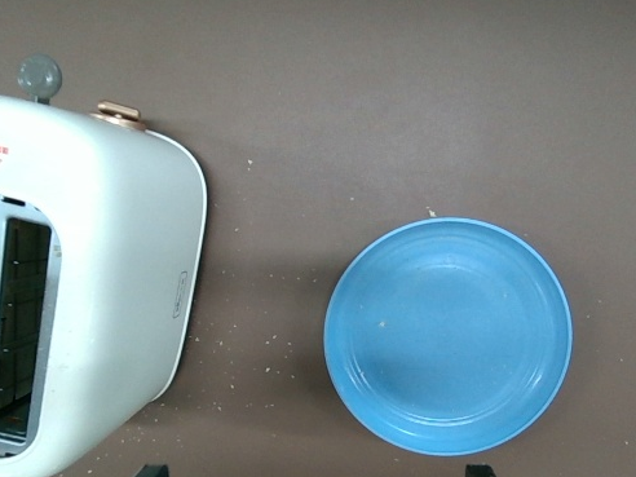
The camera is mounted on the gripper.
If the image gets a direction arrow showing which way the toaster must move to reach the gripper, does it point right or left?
right
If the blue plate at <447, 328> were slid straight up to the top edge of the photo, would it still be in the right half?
yes
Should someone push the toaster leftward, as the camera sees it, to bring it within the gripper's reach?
no
